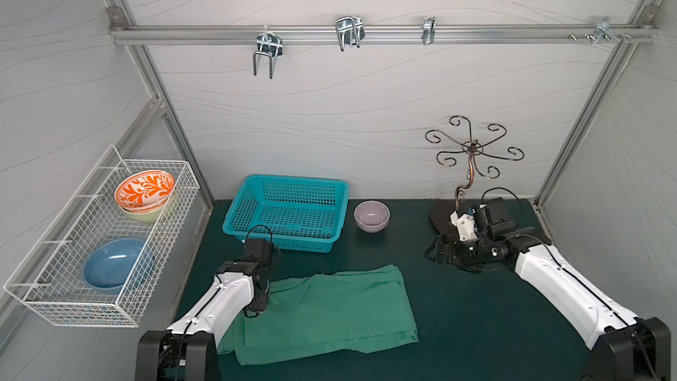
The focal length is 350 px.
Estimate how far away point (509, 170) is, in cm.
116.5
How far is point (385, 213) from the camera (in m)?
1.115
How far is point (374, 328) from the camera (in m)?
0.896
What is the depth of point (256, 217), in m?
1.173
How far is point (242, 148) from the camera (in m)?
1.084
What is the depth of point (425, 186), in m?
1.225
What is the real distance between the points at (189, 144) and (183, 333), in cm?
78.3
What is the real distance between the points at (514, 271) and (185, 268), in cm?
96.9
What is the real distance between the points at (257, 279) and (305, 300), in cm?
31.1
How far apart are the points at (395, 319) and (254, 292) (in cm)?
41.4
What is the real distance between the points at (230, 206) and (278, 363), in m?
0.501
